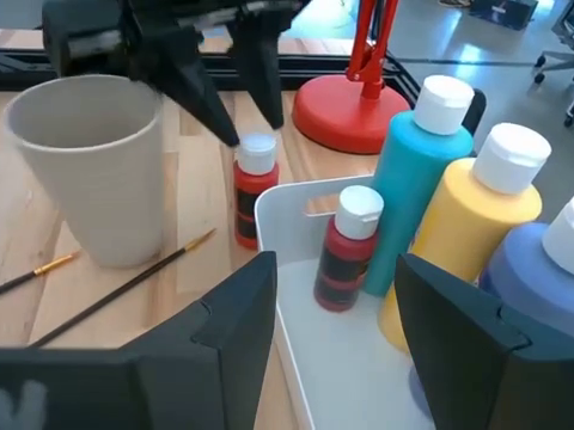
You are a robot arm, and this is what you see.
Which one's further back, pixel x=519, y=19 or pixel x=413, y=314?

Pixel x=519, y=19

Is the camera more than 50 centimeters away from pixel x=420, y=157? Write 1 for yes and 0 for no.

0

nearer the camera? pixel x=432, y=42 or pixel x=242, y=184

Pixel x=242, y=184

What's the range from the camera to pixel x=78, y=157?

20.9 centimeters

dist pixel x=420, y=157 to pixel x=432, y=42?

339.9 centimeters

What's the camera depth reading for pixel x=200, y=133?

44.1 centimeters

